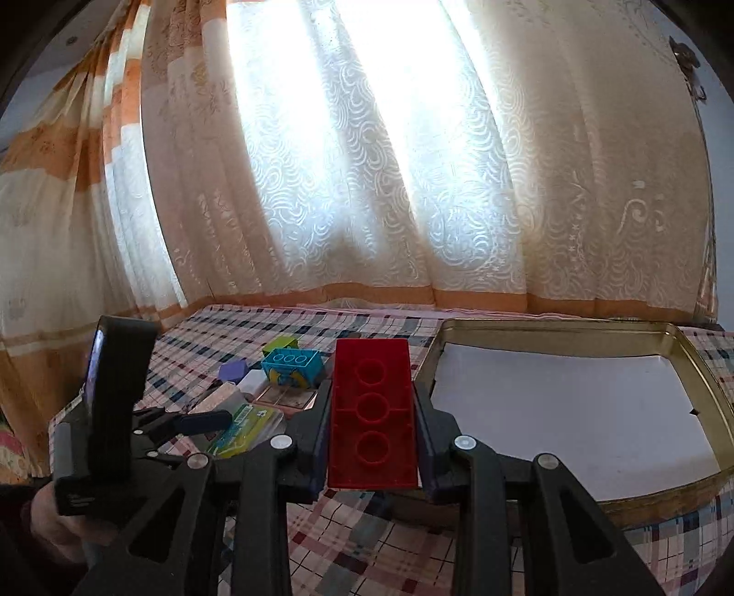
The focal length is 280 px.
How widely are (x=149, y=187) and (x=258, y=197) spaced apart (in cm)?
48.4

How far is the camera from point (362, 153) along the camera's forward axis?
339 mm

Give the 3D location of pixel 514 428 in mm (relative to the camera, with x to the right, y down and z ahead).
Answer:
(118, 92, 195)

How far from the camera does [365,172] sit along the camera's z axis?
355 mm

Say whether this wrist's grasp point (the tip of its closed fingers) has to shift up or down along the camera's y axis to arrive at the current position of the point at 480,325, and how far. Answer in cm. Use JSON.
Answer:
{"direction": "up", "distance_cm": 2.7}

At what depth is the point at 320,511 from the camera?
0.17 metres

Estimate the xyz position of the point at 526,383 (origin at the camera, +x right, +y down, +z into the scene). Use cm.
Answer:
(14.9, 6.5, 23.6)

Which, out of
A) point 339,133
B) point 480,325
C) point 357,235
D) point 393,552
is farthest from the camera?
point 357,235

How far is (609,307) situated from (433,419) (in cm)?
38.0

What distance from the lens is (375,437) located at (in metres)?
0.09

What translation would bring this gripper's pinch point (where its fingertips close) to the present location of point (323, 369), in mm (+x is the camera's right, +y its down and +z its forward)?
(-52, 22, 171)

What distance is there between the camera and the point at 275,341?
0.36m

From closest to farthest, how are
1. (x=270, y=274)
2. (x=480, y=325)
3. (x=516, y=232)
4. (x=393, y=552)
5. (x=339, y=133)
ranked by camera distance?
(x=393, y=552) < (x=480, y=325) < (x=516, y=232) < (x=339, y=133) < (x=270, y=274)

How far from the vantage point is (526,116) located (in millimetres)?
241

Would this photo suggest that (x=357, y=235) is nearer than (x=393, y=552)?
No

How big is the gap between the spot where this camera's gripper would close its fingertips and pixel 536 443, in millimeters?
150

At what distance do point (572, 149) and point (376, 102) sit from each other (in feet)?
0.86

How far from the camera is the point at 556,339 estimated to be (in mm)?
251

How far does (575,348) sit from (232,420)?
357 millimetres

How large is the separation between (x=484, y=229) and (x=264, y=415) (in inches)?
12.98

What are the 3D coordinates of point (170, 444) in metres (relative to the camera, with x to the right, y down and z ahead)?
(-0.229, 0.147, 0.238)

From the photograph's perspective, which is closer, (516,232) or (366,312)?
(516,232)

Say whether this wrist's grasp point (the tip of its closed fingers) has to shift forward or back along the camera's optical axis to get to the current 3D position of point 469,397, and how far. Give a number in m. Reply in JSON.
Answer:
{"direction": "forward", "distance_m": 0.110}

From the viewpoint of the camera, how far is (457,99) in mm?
252

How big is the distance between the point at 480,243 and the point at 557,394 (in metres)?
0.21

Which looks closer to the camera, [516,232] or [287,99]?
[516,232]

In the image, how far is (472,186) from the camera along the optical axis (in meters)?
0.30
